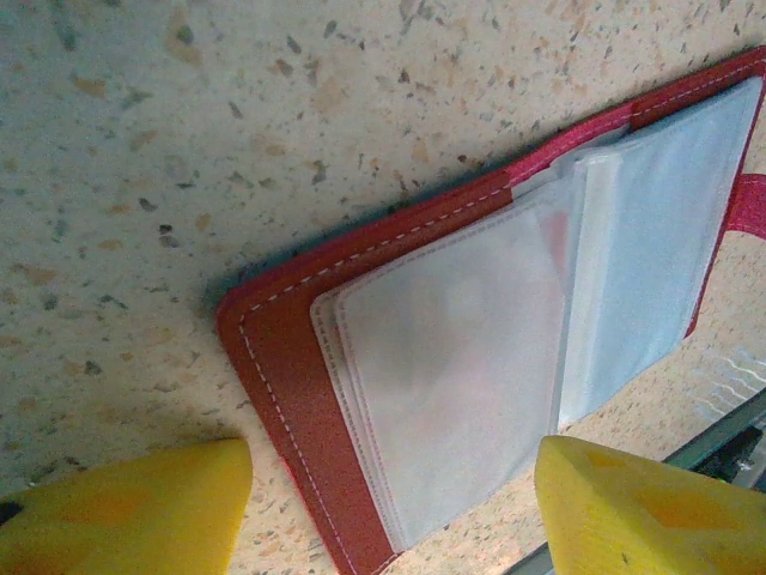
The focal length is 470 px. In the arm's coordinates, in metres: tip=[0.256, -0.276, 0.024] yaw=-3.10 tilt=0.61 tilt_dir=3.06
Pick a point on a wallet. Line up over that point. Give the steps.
Wallet: at (408, 358)
Where the gripper would land: (371, 436)
Error right in the image ≈ 0.008 m
Error up in the image ≈ 0.018 m
Image right, in the arm's axes = (cos(yaw), sin(yaw)) = (cos(-3.10), sin(-3.10)) = (-0.999, -0.042)
Image up, in the arm's axes = (-sin(yaw), cos(yaw)) = (0.042, -0.999)
Move = error right · image right + error up · image up = 0.008 · (-0.999, -0.042) + 0.018 · (0.042, -0.999) = (-0.007, -0.018) m
Goal = tip + move = (0.256, -0.276) + (-0.007, -0.018) = (0.249, -0.294) m
Distance to move = √((-0.007)² + (-0.018)²) = 0.019 m
Lined up before the move (within 0.02 m)? 0.019 < 0.02, so yes
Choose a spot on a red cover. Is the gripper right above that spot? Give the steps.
Red cover: at (265, 322)
Where the gripper would land: (371, 436)
Error right in the image ≈ -0.018 m
Error up in the image ≈ 0.035 m
Image right, in the arm's axes = (cos(yaw), sin(yaw)) = (cos(-3.10), sin(-3.10)) = (-0.999, -0.042)
Image up, in the arm's axes = (-sin(yaw), cos(yaw)) = (0.042, -0.999)
Move = error right · image right + error up · image up = -0.018 · (-0.999, -0.042) + 0.035 · (0.042, -0.999) = (0.019, -0.034) m
Goal = tip + move = (0.256, -0.276) + (0.019, -0.034) = (0.275, -0.310) m
Distance to move = √(0.019² + (-0.034)²) = 0.039 m
Lined up (within 0.02 m)? 0.039 ≥ 0.02, so no
